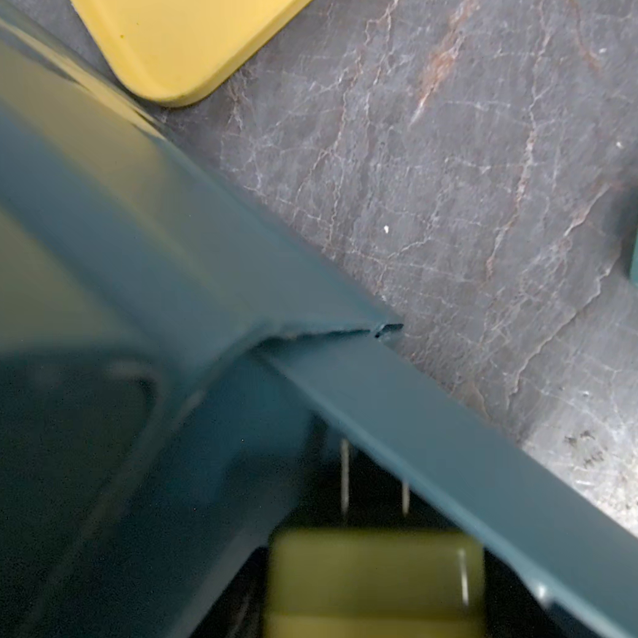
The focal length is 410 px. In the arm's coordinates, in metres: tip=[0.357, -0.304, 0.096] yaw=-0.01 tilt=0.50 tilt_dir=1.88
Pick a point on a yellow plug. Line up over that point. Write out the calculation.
Yellow plug: pixel (374, 589)
Spot straight below the gripper: (373, 563)
Offset right in the picture ~ 0.004 m
Offset up in the picture ~ 0.006 m, ignoring height (the point only appears below the landing spot because of the viewpoint)
Picture right, in the arm's axes = (cos(yaw), sin(yaw)) = (cos(-0.01), sin(-0.01)) = (1.000, -0.010)
Picture up, in the arm's axes = (-sin(yaw), cos(yaw)) = (0.010, 1.000)
Move = offset right * picture right + offset up * picture up = 0.004 * (1.000, -0.010) + 0.006 * (0.010, 1.000) = (0.004, 0.006) m
Target = tip + move = (0.357, -0.304) + (0.004, 0.006) = (0.361, -0.298) m
Distance to move = sqrt(0.004**2 + 0.006**2) = 0.007 m
Already lined up (within 0.02 m)? 0.007 < 0.02, so yes
